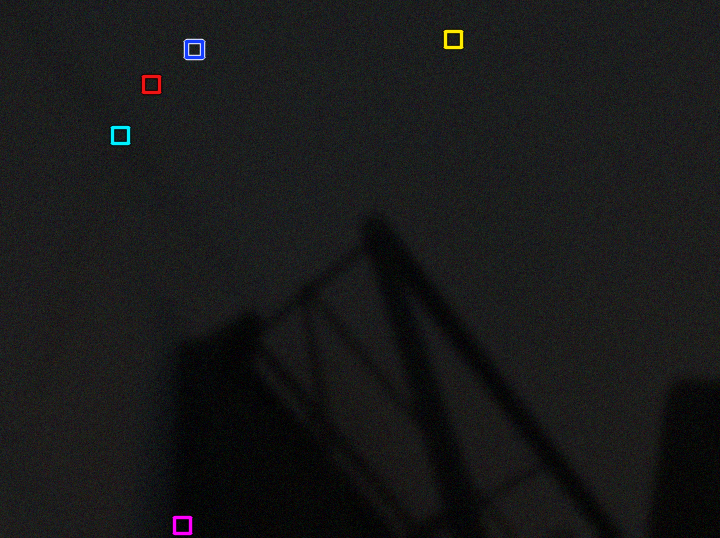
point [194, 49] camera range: 719 mm.
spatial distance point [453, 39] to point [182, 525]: 353 mm.
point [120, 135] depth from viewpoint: 738 mm.
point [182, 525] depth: 508 mm.
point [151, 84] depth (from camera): 728 mm.
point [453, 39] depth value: 720 mm.
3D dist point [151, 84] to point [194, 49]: 36 mm.
